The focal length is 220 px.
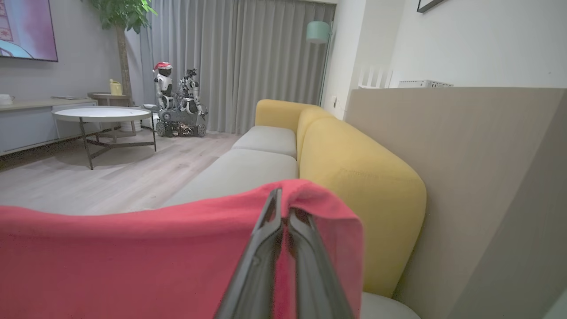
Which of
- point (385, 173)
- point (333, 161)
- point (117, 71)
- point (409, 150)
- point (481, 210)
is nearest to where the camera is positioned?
point (481, 210)

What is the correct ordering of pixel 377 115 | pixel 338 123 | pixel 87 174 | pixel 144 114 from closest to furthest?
pixel 377 115
pixel 338 123
pixel 87 174
pixel 144 114

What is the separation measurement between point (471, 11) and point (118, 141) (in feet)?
11.076

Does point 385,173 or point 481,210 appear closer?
point 481,210

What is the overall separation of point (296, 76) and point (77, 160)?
299.3cm

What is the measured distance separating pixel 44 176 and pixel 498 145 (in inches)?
104.39

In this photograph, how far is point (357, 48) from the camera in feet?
5.294

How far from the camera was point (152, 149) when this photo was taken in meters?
2.549

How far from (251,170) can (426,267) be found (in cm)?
92.1

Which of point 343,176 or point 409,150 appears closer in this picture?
point 343,176

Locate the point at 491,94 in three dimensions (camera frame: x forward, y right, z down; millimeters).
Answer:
(453, 450, -181)

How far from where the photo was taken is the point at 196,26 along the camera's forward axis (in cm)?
330.8

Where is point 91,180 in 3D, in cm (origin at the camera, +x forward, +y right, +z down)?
(168.6, -151.7, 2.5)

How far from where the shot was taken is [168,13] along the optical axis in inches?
128.20

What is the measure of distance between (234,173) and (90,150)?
6.808 feet

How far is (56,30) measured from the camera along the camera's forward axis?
212.2 centimetres

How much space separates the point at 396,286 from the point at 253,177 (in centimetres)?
78.1

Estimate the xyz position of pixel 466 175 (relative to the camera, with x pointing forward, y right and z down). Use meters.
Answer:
(0.498, 0.426, -0.004)

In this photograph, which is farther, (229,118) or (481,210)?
(229,118)

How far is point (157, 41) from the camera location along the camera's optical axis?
11.142 feet

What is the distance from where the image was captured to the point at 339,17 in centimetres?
263.3

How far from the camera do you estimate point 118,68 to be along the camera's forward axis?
9.943 ft

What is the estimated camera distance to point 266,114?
113.80 inches
